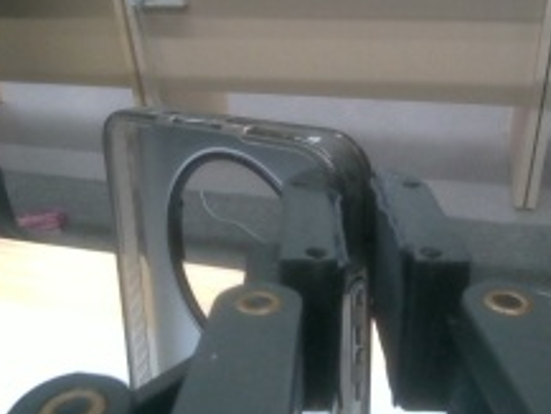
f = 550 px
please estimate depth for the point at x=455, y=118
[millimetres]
2198

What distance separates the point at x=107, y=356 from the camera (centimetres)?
38.1

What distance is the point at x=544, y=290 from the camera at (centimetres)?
136.0

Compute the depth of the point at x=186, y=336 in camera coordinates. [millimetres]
177

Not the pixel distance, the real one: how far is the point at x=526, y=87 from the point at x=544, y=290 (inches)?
21.1

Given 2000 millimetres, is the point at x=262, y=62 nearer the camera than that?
yes

